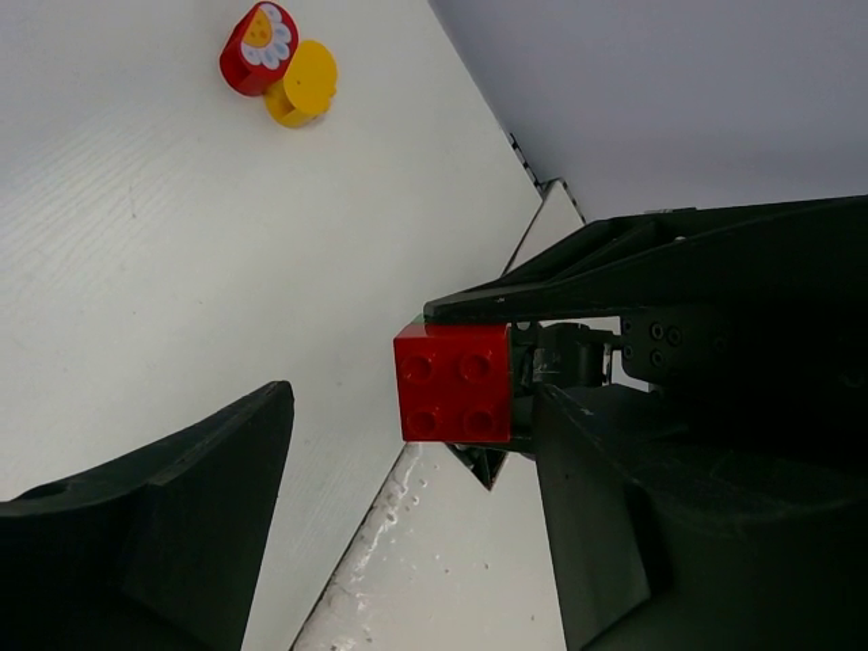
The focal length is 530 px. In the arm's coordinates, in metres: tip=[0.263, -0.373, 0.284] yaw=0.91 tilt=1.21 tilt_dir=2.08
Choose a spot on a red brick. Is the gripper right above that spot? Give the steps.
Red brick: pixel (455, 383)
Going straight down, the gripper lands at: (407, 394)
Error right in the image ≈ 0.009 m
Error up in the image ≈ 0.003 m
Image right, in the arm's axes = (cos(yaw), sin(yaw)) = (cos(0.91), sin(0.91)) = (0.614, 0.790)
Image up, in the arm's axes = (-sin(yaw), cos(yaw)) = (-0.790, 0.614)
Move = error right * image right + error up * image up = 0.009 * (0.614, 0.790) + 0.003 * (-0.790, 0.614) = (0.003, 0.009) m
Target = tip + move = (0.263, -0.373) + (0.003, 0.009) = (0.266, -0.364) m
Length of the move = sqrt(0.003^2 + 0.009^2) = 0.009 m
Lined up (within 0.02 m)? 0.009 < 0.02, so yes
